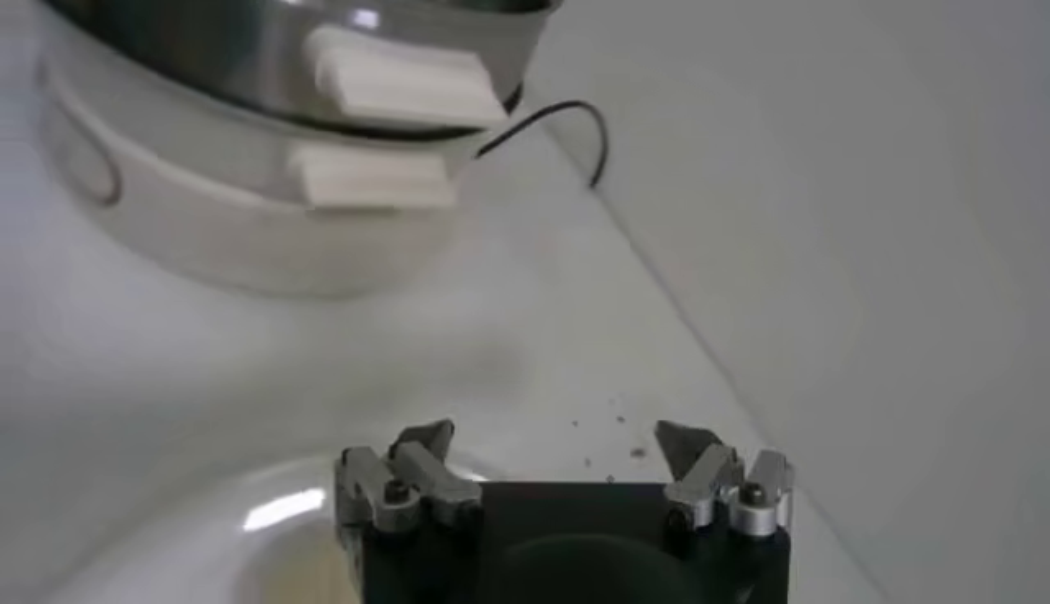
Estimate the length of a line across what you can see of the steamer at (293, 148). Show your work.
True size ≈ 27.3 cm
Opposite edges: (45, 148), (481, 148)
Size in the image = 481 - 45 = 436 px
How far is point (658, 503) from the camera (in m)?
0.155
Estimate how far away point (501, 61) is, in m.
0.274
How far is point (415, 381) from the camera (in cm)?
37.3
